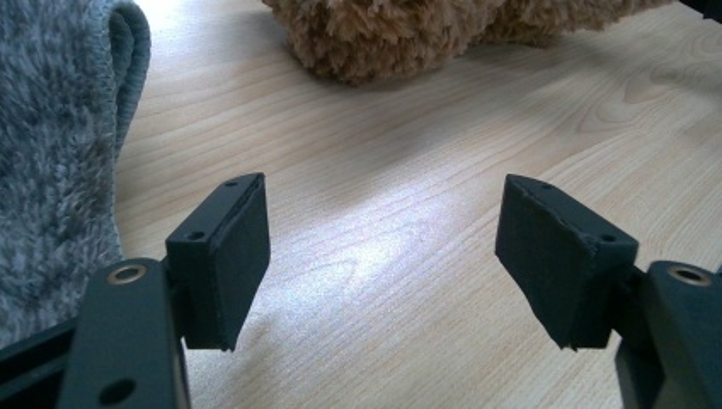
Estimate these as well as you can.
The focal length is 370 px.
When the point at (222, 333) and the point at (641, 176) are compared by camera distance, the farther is the point at (641, 176).
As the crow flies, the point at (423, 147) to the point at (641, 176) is 5.5 in.
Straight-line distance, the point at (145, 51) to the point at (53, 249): 2.8 in.
